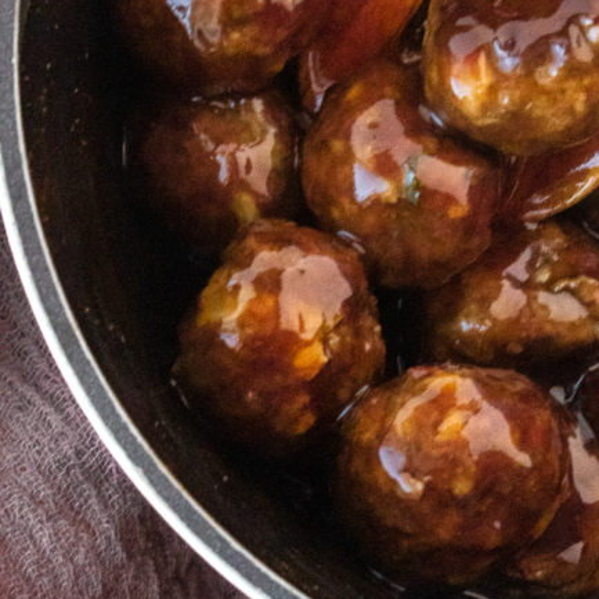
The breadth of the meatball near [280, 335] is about 3.5 centimetres.
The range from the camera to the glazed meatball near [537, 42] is 35.4 centimetres.
